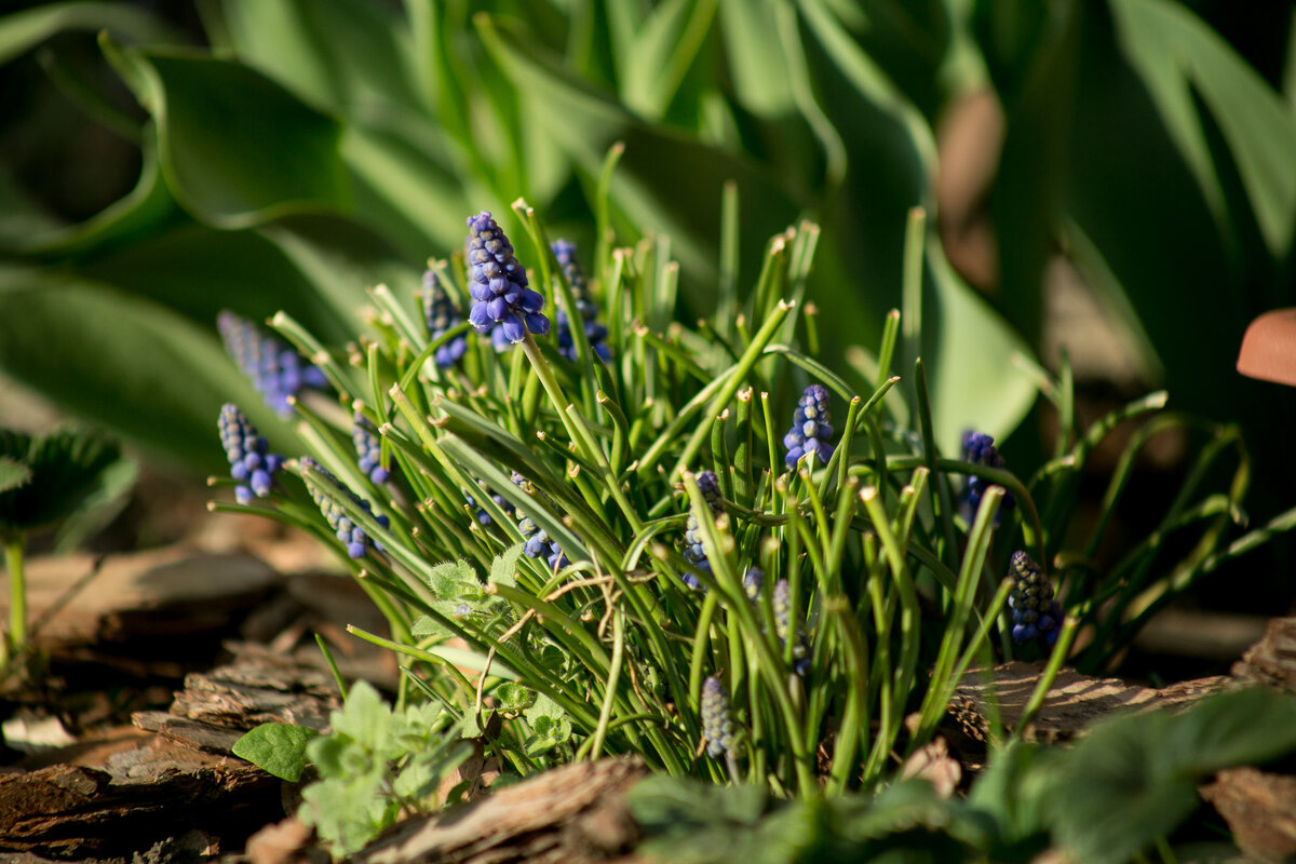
From the viewpoint of this photo, the piece of bark at (1058, 702) is 28.9 cm away.
Straight-line distance, the piece of bark at (1058, 702) to the green flower stem at (753, 636): 10.5 cm.
